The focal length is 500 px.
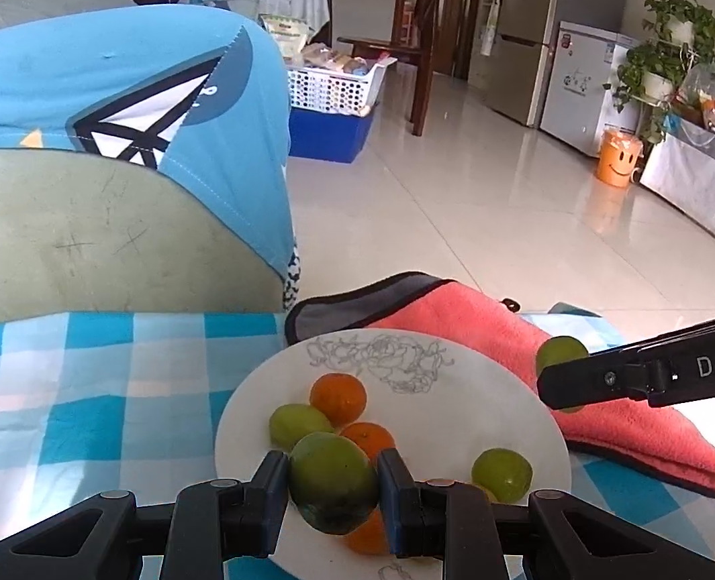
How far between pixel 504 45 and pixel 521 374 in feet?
11.033

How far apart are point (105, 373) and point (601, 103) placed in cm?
271.3

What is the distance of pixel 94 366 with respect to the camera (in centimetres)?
32.2

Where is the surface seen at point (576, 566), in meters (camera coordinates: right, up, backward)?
(0.034, -0.042, -0.063)

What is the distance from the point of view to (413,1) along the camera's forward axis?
4.125m

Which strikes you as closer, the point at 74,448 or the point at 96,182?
the point at 74,448

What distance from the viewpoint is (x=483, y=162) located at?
6.772ft

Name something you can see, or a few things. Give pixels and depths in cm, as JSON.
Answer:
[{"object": "blue checked tablecloth", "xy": [68, 408], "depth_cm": 28.4}, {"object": "white plate", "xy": [470, 388], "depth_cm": 32.4}, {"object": "blue cover", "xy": [101, 147], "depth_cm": 30.2}, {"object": "green fruit", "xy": [334, 482], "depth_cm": 13.4}]

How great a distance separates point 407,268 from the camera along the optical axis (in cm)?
117.0

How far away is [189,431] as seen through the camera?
0.285m

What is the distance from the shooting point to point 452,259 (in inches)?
48.97

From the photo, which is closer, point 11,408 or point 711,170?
point 11,408

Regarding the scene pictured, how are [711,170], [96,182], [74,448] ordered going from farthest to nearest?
[711,170], [96,182], [74,448]

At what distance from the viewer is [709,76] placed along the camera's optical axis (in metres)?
1.863

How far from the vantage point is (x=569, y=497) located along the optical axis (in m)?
0.090

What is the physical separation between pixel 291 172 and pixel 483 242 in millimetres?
689

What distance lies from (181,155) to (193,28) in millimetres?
90

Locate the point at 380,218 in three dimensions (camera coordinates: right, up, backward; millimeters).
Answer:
(66, 200, -1396)
